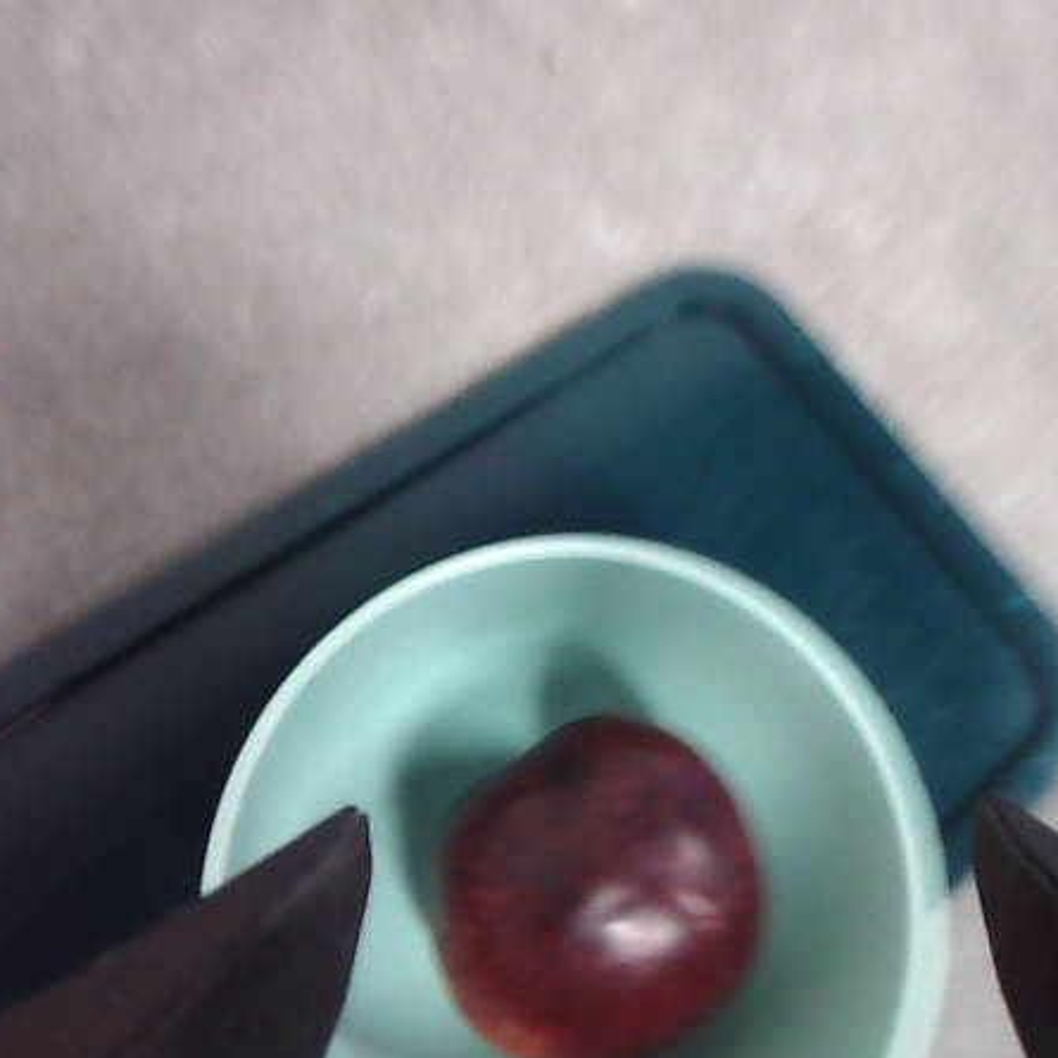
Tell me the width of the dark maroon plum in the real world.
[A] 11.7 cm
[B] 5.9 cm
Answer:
[B]
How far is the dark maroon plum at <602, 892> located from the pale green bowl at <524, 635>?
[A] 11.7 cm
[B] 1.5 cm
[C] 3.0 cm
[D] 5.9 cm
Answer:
[D]
